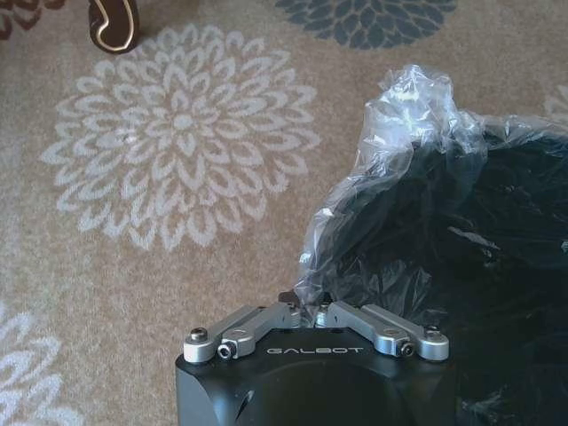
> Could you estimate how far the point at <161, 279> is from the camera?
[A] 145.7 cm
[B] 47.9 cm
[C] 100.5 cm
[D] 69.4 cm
B
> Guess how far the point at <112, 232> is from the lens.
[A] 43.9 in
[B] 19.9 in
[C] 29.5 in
B
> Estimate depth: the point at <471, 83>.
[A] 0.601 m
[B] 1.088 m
A
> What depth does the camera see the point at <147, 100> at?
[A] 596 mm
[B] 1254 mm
A
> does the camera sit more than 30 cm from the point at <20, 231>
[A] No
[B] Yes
B
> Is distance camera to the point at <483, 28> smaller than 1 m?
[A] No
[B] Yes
B
